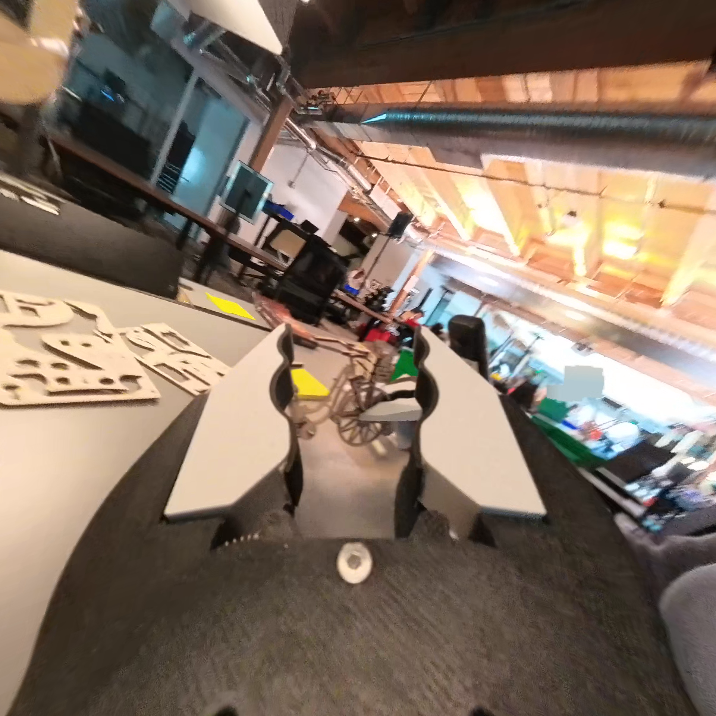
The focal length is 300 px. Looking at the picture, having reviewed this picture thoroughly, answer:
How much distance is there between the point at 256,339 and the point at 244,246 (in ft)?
6.505

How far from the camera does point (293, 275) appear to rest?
2316mm

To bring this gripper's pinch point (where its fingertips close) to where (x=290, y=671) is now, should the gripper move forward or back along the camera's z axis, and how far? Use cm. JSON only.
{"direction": "back", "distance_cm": 11.3}

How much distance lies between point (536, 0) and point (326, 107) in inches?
119.01

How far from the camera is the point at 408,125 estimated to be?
3.292 meters

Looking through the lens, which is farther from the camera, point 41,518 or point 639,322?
point 639,322

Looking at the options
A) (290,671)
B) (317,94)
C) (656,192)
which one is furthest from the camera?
(317,94)

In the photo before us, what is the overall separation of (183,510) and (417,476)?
0.054 m

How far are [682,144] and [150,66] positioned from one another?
6.317 meters

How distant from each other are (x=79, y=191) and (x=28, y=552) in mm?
3042

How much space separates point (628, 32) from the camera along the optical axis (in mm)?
1766

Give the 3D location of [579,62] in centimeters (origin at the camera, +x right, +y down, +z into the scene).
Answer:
(151.3, -201.4, 205.0)

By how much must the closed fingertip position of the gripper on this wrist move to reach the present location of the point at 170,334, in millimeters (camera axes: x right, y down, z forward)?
(-235, -14, 225)

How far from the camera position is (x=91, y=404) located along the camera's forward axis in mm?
219

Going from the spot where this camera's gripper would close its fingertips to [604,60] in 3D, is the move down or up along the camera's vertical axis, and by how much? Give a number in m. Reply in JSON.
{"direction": "up", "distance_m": 1.918}

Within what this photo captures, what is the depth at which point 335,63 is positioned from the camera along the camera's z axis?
3.626m

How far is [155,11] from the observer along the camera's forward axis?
3.968 meters

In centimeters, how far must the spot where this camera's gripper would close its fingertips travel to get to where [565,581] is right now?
11.9

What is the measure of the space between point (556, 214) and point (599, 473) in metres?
4.918

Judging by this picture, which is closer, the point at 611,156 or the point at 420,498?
the point at 420,498

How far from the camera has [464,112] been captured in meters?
2.827

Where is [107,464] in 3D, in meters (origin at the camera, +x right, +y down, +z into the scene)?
(-0.155, 0.066, 0.185)

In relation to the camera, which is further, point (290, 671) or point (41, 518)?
point (41, 518)

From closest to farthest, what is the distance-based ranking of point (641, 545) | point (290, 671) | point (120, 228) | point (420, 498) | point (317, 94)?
point (290, 671)
point (420, 498)
point (641, 545)
point (120, 228)
point (317, 94)

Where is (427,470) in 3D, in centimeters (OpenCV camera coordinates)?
(1.6, 2.6, 7.0)

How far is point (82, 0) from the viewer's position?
3.786 metres

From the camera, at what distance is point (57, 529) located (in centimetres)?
14.4
